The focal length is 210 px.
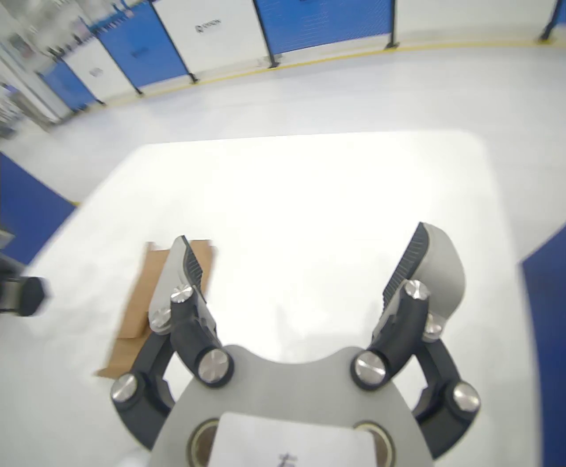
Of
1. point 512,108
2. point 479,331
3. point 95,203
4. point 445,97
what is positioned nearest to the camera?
point 479,331

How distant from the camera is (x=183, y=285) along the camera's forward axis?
0.090m

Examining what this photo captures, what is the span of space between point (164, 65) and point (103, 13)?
106.7cm

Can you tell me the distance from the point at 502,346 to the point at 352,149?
14.93 inches

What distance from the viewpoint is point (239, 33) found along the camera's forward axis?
2724mm

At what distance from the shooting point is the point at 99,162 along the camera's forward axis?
100.30 inches

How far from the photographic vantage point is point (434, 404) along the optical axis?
0.214 ft

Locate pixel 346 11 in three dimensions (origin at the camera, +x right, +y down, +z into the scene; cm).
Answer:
(58.0, -217.6, 207.0)

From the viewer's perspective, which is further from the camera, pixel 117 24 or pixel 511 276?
pixel 117 24

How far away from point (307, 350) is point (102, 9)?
4971 millimetres

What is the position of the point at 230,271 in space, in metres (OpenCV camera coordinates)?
(-0.094, 0.076, 0.344)

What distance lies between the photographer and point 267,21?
2.411 meters

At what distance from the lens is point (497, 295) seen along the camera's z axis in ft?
0.774

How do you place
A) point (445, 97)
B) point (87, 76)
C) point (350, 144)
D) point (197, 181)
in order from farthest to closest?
point (87, 76) → point (445, 97) → point (197, 181) → point (350, 144)

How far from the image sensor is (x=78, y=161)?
2793mm

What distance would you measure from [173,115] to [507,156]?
346.9 centimetres

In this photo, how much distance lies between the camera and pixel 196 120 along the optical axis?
250.5 centimetres

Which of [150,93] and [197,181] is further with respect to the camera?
[150,93]

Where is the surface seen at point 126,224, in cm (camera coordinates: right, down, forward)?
(-39.0, 0.1, 49.1)

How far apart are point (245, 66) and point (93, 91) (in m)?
3.433

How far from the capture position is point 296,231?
360 millimetres

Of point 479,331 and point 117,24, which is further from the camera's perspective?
point 117,24

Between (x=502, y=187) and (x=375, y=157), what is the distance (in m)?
1.156
